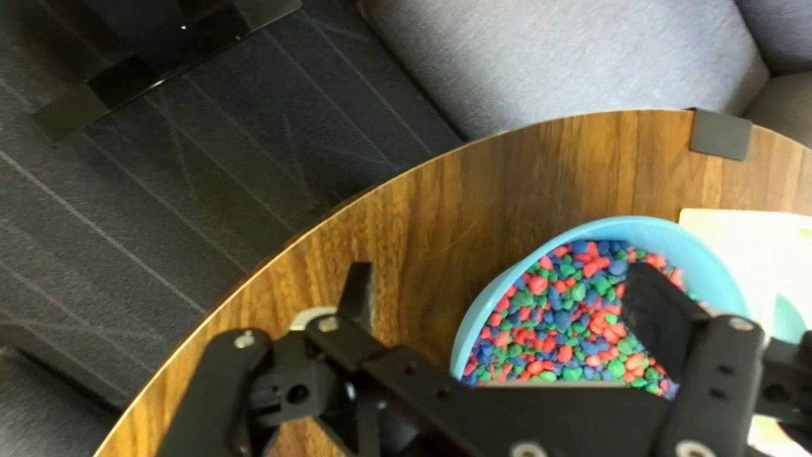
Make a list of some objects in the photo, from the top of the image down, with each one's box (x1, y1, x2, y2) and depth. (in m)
1. gray sofa: [363, 0, 812, 145]; 0.962 m
2. black glossy stand: [32, 0, 301, 144]; 0.880 m
3. white paper sheet: [679, 209, 812, 334]; 0.317 m
4. light blue bowl: [450, 216, 750, 379]; 0.233 m
5. gray sofa: [0, 348, 116, 457]; 0.881 m

